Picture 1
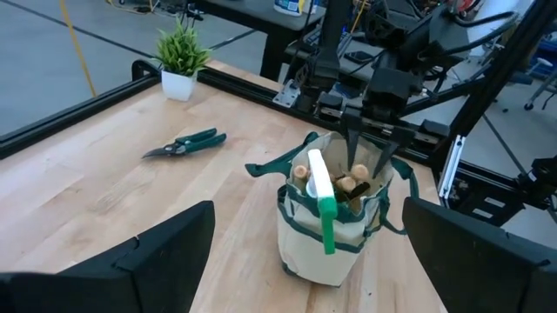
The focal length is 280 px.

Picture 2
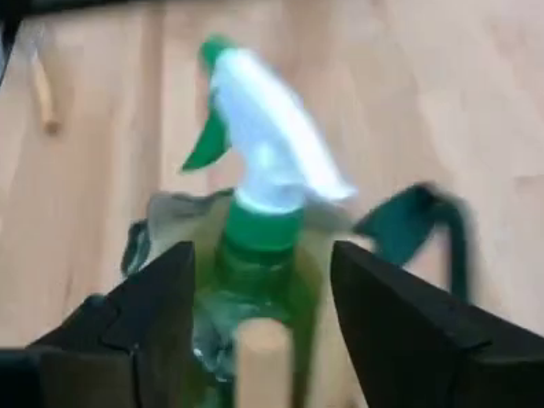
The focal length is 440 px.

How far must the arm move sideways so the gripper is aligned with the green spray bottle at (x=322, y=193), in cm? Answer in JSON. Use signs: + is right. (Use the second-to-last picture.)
{"right_cm": 2.6}
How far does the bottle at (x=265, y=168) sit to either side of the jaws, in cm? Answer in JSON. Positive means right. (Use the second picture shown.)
{"right_cm": 0.8}
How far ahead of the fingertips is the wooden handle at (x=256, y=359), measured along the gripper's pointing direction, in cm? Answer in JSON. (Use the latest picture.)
{"estimate_cm": 3.1}
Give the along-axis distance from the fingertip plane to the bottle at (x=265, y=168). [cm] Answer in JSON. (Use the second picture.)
{"estimate_cm": 6.6}
